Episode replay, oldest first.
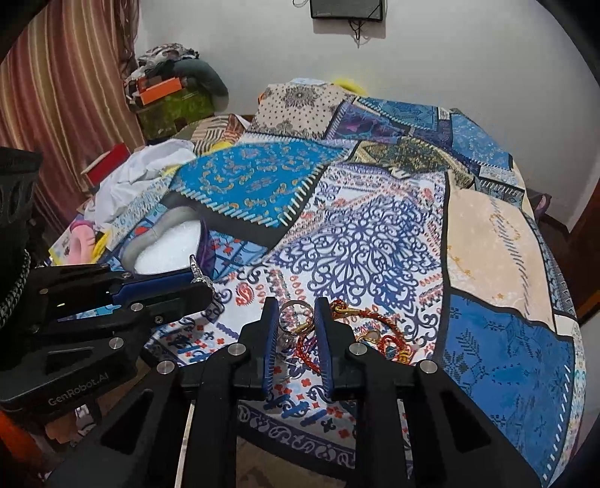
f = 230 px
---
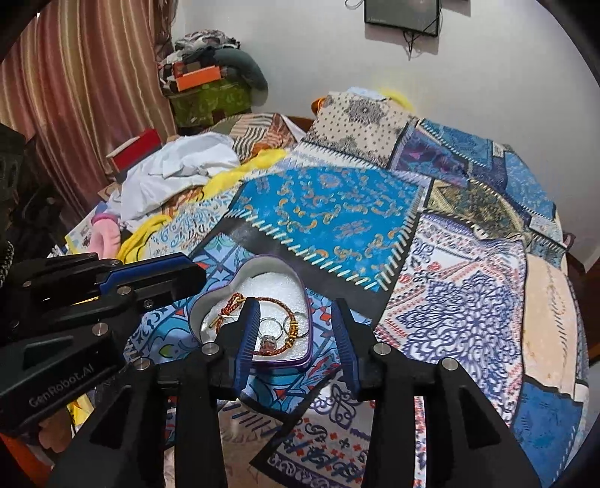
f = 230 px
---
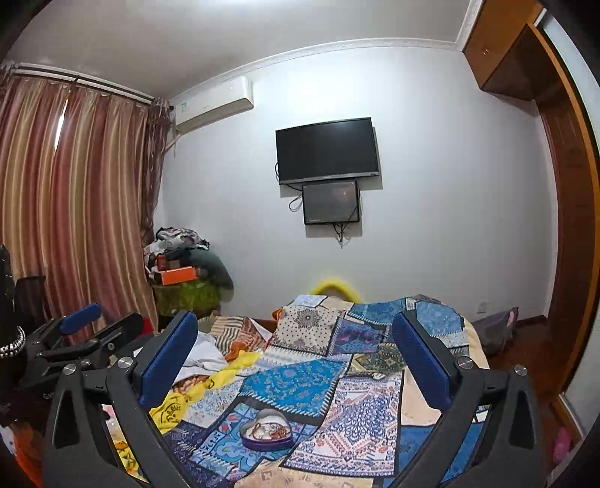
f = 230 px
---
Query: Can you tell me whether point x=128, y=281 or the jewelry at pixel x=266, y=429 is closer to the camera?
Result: the jewelry at pixel x=266, y=429
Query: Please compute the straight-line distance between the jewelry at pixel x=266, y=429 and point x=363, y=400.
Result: 20.3 cm
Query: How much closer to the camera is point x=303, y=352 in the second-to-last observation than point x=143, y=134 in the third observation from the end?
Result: 122.9 cm
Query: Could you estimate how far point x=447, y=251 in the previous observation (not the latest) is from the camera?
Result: 22.8 cm
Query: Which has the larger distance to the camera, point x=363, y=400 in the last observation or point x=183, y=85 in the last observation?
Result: point x=183, y=85 in the last observation
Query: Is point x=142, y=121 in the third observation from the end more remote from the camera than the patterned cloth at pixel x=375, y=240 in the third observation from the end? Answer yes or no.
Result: yes
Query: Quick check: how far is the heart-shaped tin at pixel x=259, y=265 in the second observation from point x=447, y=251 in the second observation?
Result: 21.3 cm
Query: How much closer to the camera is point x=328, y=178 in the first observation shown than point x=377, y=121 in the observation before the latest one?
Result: 19.4 cm
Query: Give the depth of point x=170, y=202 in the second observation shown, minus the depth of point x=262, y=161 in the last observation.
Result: -119.2 cm
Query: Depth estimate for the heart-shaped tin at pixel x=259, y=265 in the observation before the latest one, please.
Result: 20.8 cm
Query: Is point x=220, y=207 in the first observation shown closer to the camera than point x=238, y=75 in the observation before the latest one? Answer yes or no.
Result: yes
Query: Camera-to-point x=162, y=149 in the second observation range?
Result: 69.7 cm
